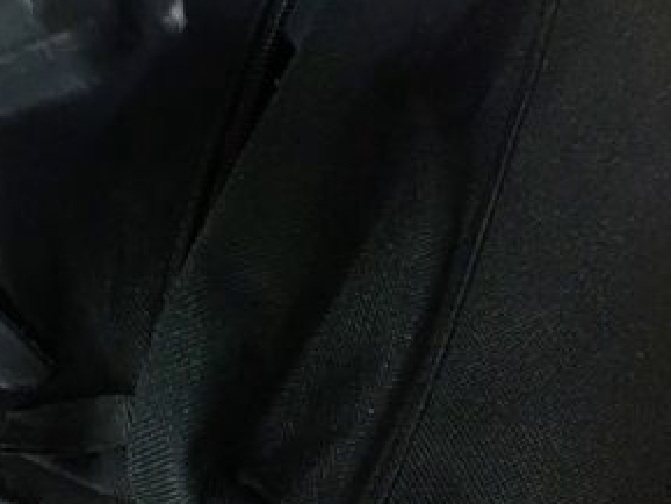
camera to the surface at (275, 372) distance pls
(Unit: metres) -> 0.157m
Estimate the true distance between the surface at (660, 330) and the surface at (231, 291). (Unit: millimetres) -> 89mm
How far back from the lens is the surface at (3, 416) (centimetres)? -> 17.4cm
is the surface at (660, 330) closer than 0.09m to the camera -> no
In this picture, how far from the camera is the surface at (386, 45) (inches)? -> 6.9in
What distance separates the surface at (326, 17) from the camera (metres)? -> 0.172m
